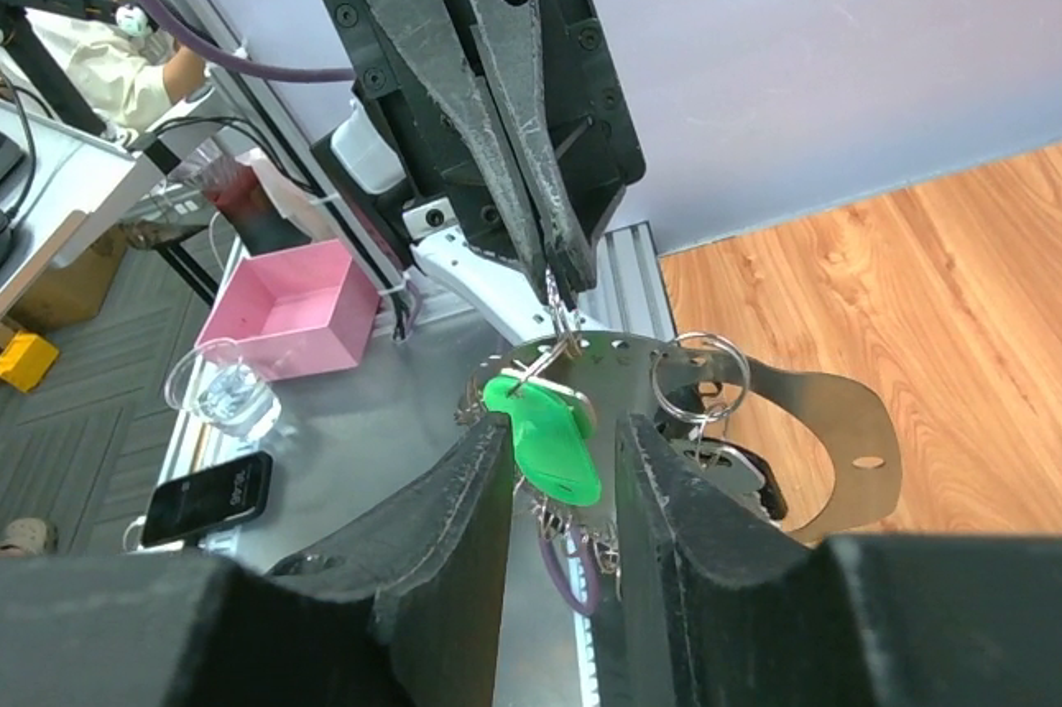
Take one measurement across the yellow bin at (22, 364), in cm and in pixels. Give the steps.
True span ≈ 18.0 cm
Edges: (9, 382), (42, 338)
Span in the image = √((42 - 9)² + (382 - 338)²) = 55 px
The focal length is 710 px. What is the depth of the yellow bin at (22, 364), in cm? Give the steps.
Depth = focal length · true span / span in the image = 710 · 18.0 / 55 = 232.4 cm
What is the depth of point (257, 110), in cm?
62.5
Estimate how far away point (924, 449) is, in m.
0.550
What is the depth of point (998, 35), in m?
0.654
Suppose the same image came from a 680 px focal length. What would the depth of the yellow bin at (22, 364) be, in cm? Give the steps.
Depth = focal length · true span / span in the image = 680 · 18.0 / 55 = 222.5 cm
